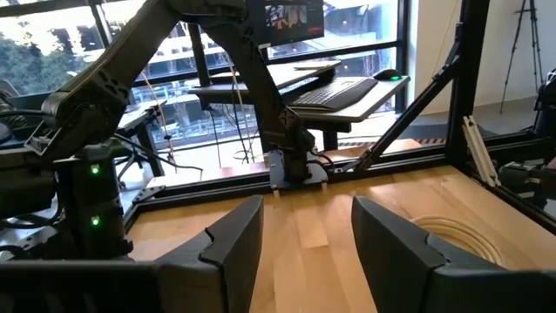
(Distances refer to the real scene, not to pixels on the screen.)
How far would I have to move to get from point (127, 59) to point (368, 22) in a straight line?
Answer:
331.7 cm.
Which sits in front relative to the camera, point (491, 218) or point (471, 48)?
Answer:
Point (491, 218).
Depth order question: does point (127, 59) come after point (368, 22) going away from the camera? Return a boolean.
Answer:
False
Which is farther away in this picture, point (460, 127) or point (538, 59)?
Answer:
Point (538, 59).
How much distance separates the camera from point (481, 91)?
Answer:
323.5 cm.
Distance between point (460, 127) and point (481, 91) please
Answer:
336.6 cm.
